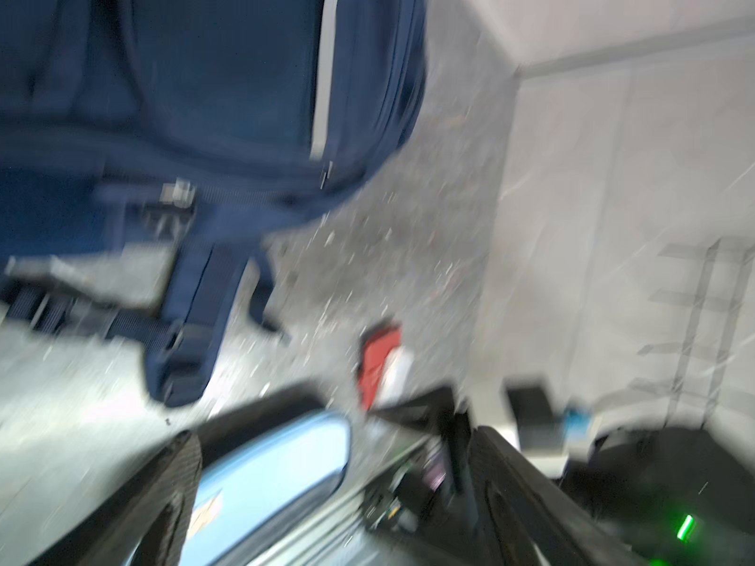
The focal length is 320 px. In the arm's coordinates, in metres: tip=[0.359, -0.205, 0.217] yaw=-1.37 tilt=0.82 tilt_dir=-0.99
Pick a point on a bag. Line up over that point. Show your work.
Bag: pixel (191, 122)
Going straight down, the gripper lands at: (138, 308)
Error right in the image ~ 0.018 m
Error up in the image ~ 0.111 m
Image right, in the arm's axes = (cos(yaw), sin(yaw)) = (cos(-1.37), sin(-1.37)) = (0.199, -0.980)
Image up, in the arm's axes = (-sin(yaw), cos(yaw)) = (0.980, 0.199)
Move = error right * image right + error up * image up = 0.018 * (0.199, -0.980) + 0.111 * (0.980, 0.199) = (0.112, 0.004) m
Target = tip + move = (0.359, -0.205) + (0.112, 0.004) = (0.471, -0.201) m
Length of the move = sqrt(0.112**2 + 0.004**2) = 0.112 m
Lined up before moving (within 0.02 m)? 0.112 >= 0.02, so no
